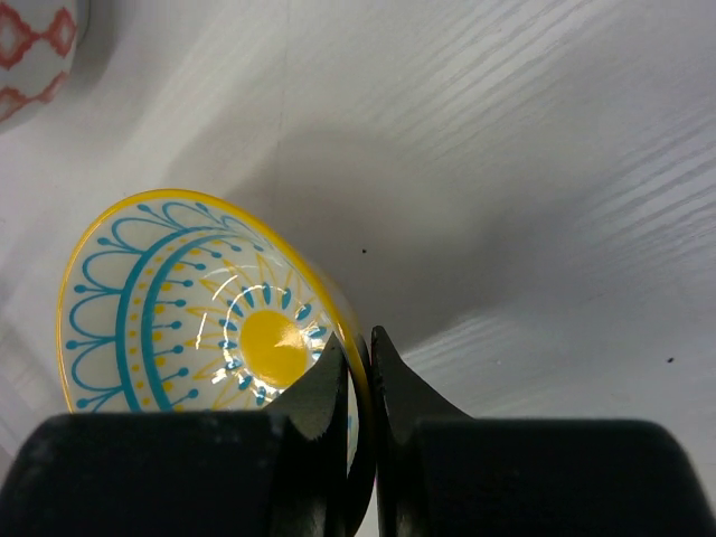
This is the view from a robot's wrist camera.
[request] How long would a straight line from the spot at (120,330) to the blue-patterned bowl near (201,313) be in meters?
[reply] 0.03m
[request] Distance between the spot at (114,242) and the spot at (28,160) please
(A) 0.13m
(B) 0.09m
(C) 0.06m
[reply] A
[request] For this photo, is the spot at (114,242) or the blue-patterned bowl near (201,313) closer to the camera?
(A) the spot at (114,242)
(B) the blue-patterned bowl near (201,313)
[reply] A
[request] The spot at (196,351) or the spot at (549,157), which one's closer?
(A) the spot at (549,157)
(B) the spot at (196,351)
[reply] A
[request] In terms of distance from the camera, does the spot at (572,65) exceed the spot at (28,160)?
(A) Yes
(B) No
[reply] B
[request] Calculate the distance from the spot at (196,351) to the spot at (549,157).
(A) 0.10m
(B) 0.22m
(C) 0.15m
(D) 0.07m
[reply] C
